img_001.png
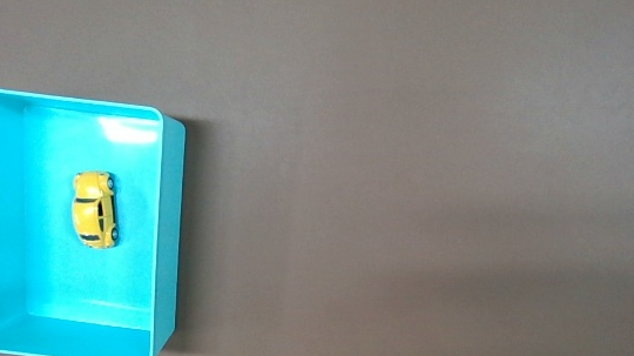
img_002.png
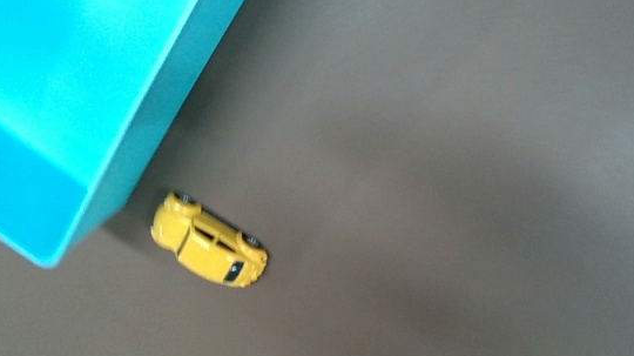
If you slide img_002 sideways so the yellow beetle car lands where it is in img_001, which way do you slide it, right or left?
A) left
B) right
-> A)
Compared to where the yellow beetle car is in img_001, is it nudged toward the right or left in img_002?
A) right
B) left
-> A)
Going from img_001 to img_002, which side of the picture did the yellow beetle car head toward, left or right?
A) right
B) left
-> A)
